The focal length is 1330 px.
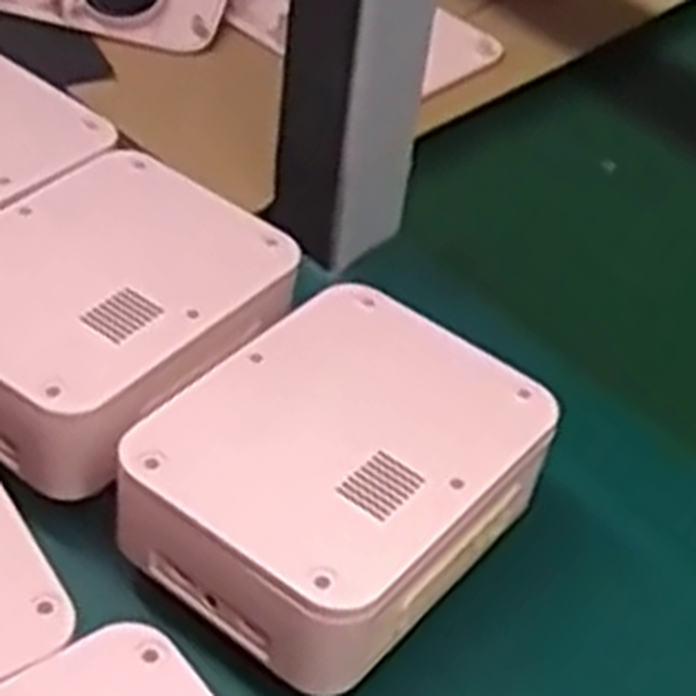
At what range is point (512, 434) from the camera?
434 mm

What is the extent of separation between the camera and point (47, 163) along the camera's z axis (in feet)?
1.662

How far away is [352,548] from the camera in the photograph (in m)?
0.392

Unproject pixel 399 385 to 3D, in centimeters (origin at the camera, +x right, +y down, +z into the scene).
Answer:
(1.7, 1.3, 44.4)

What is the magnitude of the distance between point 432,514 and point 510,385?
0.064m

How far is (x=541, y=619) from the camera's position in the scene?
439 mm

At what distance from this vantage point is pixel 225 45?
647mm

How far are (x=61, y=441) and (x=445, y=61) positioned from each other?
301 millimetres

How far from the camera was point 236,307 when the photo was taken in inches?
18.43

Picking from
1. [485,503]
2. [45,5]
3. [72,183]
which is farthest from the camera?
[45,5]

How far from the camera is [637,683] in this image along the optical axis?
1.416 feet

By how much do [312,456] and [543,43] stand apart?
1.158 ft

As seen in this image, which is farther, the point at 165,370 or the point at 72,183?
the point at 72,183

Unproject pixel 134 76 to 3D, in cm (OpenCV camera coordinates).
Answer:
(-10.0, -12.7, 61.8)

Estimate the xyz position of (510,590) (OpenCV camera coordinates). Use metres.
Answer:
(0.054, 0.081, 0.443)

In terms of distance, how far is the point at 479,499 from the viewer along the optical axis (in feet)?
1.370

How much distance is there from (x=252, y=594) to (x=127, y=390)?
8.2 cm

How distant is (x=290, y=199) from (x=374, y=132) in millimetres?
48

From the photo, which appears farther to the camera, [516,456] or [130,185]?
[130,185]

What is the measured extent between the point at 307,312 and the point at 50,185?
116 mm

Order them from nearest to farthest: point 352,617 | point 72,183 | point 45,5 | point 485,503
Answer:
point 352,617, point 485,503, point 72,183, point 45,5

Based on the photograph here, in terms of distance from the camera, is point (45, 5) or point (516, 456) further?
point (45, 5)

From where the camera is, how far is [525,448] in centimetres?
43.5
